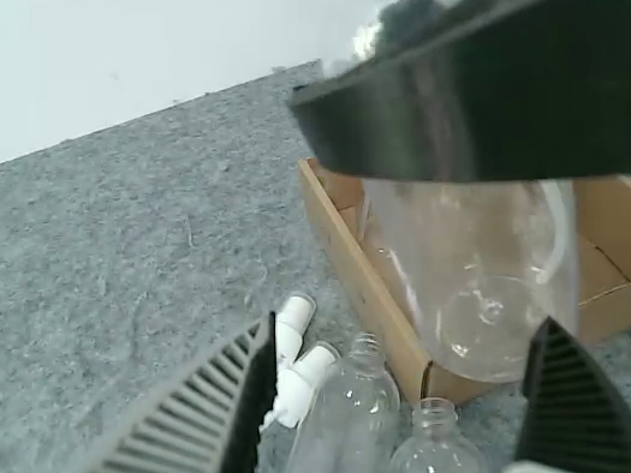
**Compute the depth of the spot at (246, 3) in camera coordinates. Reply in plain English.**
Around 17.2 inches.

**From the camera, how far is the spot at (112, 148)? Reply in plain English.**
Depth: 16.2 inches.

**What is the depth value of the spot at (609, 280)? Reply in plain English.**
Estimated at 10.6 inches.

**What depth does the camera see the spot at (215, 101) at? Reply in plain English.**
It's about 17.3 inches away.

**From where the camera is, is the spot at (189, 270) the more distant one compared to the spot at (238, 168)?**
no

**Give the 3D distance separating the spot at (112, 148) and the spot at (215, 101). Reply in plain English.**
Just about 3.4 inches.

